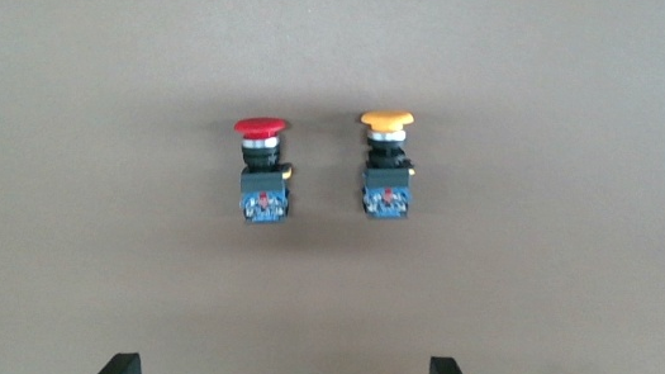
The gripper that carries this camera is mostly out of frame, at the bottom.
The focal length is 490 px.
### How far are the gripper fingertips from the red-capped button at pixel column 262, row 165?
22.4 cm

